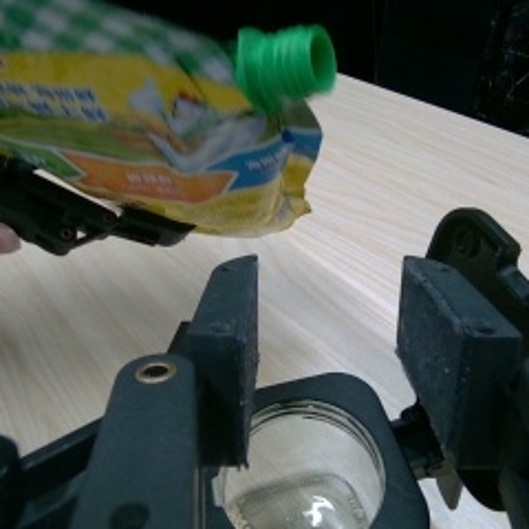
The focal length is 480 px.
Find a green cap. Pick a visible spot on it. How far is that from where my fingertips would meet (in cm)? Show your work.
Where the fingertips would meet: pixel (325, 292), depth ≈ 11.2 cm
Green cap: pixel (283, 60), depth ≈ 11.6 cm
Forward = object depth - fingertip depth = 11.6 - 11.2 = 0.4 cm
Right of the fingertips ≈ -1.0 cm
Down from the fingertips ≈ -5.6 cm
Total distance = √(forward² + right² + down²) = √(0.4² + (-1.0)² + (-5.6)²) = 5.7 cm
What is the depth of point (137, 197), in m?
0.206
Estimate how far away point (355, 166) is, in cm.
49.0
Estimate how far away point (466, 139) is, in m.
0.528
